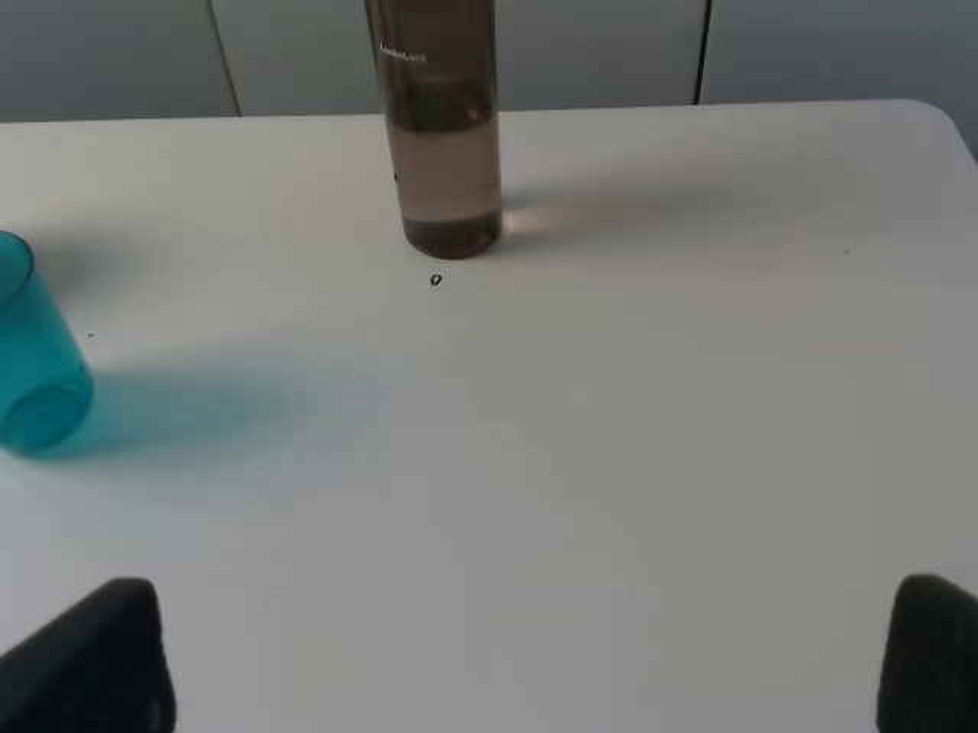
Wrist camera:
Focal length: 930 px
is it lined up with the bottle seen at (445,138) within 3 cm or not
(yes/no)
Yes.
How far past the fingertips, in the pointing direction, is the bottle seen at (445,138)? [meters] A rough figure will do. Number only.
0.37
